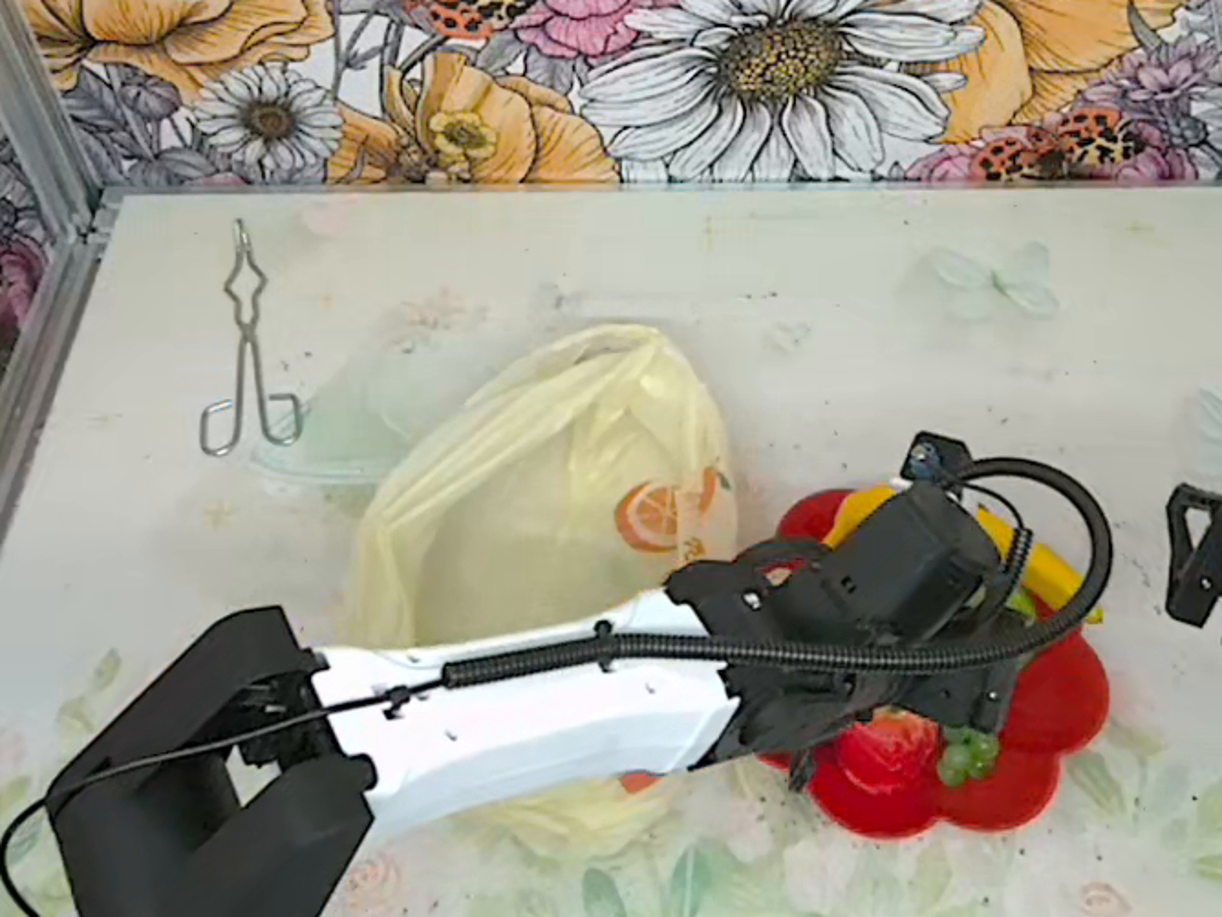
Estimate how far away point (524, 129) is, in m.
1.233
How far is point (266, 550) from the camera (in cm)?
101.3
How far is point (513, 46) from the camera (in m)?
1.157
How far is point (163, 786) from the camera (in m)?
0.488
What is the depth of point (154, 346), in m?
1.134
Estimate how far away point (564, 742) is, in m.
0.538
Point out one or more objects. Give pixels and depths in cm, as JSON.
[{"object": "metal tongs", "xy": [244, 284], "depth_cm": 118.0}]
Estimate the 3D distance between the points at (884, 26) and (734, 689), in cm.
70.4
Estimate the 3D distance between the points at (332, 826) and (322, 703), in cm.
5.3
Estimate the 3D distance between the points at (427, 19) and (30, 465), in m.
0.467
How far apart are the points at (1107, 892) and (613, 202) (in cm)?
69.8
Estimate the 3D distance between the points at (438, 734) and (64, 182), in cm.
91.7
